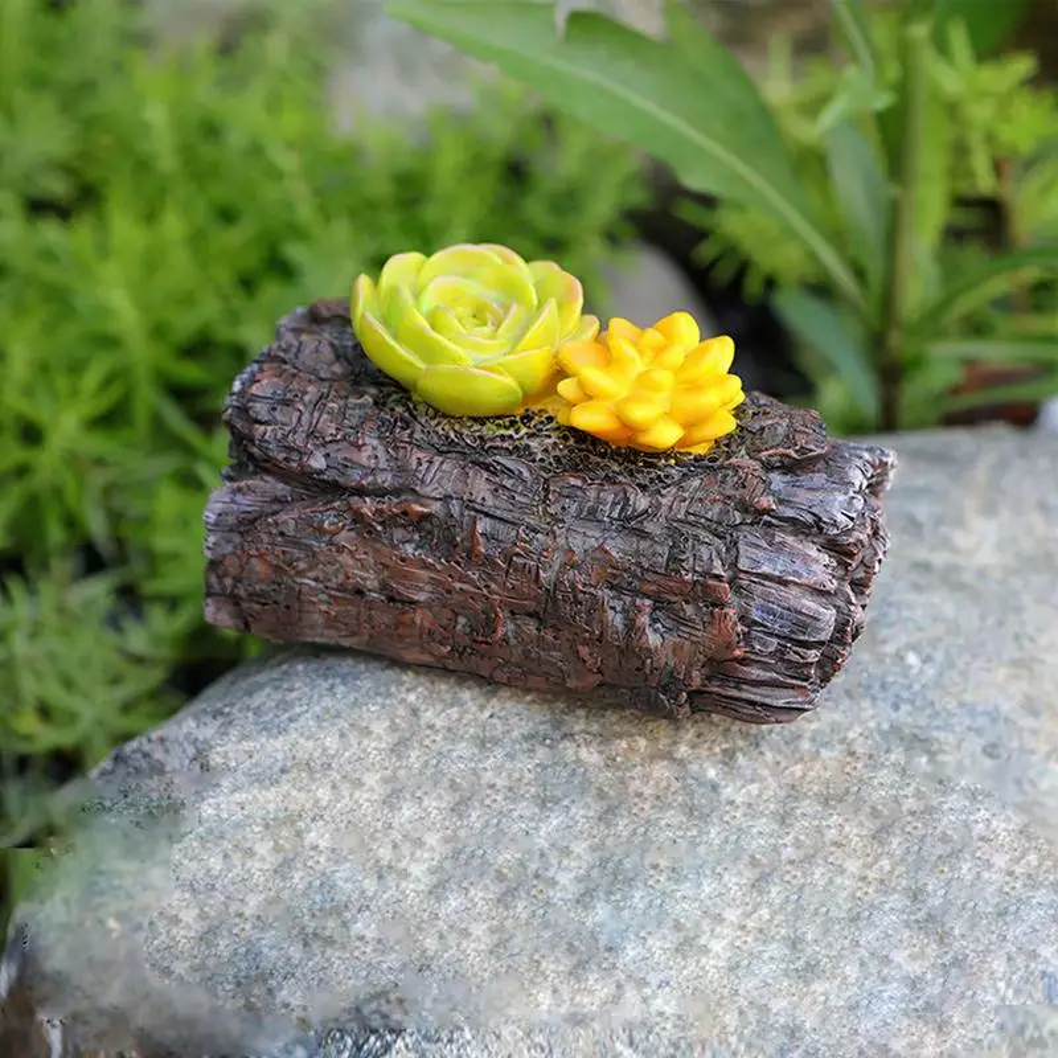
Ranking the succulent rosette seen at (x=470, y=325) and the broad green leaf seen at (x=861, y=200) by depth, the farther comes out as the broad green leaf.
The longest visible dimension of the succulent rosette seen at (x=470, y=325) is 4 cm.
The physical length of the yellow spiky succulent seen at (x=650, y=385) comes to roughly 3 cm.
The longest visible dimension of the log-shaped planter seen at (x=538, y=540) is 10 cm.
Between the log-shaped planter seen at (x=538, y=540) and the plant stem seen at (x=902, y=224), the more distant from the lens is the plant stem.
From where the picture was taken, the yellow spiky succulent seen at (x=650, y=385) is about 28 cm away.
